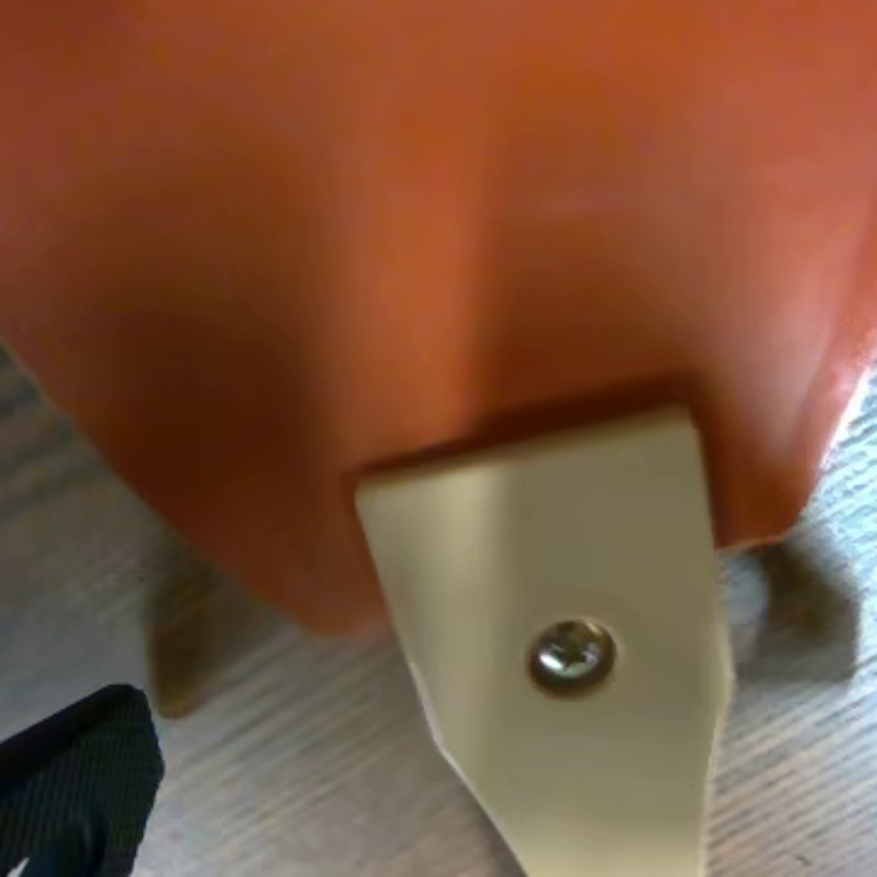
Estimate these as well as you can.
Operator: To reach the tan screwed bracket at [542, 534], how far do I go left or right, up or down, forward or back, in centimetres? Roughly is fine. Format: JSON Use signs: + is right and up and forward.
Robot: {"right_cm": 0, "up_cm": 3, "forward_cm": 0}
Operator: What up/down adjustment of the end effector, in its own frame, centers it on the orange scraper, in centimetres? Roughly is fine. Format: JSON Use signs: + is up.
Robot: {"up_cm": 5}
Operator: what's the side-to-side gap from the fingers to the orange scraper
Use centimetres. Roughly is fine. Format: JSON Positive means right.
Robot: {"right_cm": -1}
